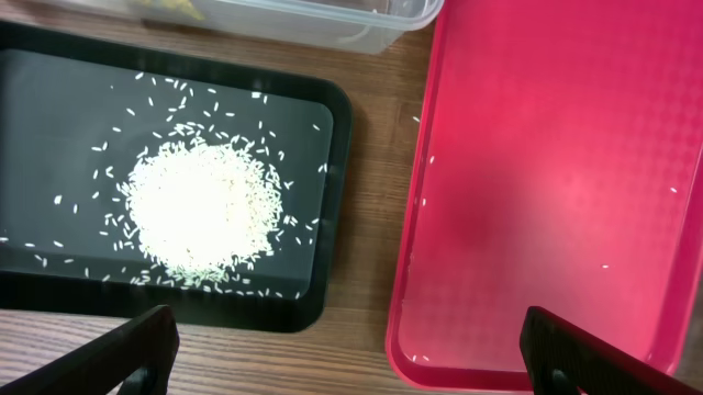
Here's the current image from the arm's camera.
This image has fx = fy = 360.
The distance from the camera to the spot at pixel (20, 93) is 25.6 centimetres.
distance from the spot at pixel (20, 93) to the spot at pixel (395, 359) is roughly 36.0 centimetres
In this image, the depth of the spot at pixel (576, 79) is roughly 31.3 centimetres.
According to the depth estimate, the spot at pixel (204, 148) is 27.6 centimetres from the camera.
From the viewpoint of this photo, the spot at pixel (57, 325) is 28.1 centimetres away.
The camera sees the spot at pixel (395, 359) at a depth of 31.7 centimetres.
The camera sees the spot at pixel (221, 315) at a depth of 28.4 centimetres.
